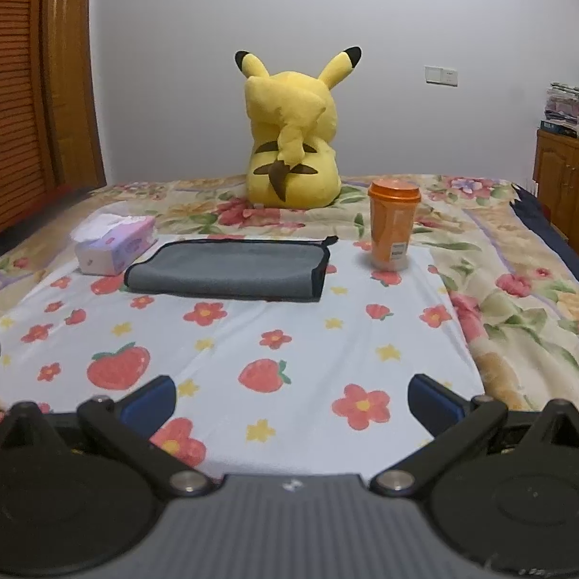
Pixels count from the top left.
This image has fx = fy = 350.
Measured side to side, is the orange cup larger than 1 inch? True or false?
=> True.
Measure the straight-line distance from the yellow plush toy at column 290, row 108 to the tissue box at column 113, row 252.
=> About 19.5 inches.
